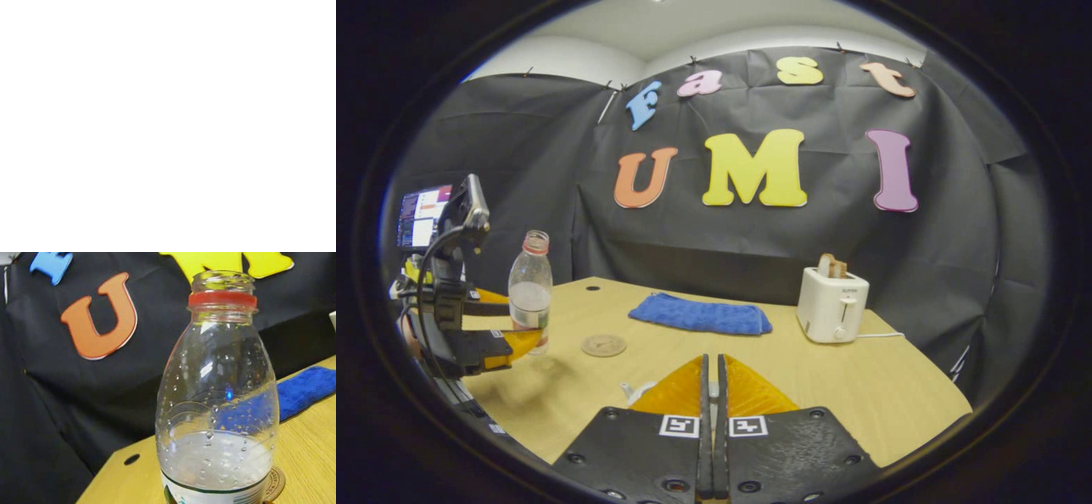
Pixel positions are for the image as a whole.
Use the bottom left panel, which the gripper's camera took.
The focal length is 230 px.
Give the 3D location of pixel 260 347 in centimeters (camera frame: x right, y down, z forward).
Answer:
(4.0, -1.6, 9.3)

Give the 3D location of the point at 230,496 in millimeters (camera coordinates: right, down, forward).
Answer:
(26, 60, 86)

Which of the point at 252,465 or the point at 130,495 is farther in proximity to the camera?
the point at 130,495

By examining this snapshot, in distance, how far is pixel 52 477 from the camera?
58.5 cm

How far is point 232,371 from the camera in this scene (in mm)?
88

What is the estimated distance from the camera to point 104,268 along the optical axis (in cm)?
67.2

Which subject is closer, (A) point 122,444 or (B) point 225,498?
(B) point 225,498

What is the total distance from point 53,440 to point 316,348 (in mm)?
863

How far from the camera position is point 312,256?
0.494 m

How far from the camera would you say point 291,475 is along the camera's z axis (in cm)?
20.9

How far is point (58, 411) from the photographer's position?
702 millimetres

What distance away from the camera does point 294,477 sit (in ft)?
0.673

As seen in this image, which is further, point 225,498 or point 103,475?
point 103,475

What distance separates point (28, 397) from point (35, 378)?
0.082 metres

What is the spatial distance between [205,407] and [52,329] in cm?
79.6

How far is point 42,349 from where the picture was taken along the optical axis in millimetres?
718

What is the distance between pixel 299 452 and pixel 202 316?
256 mm
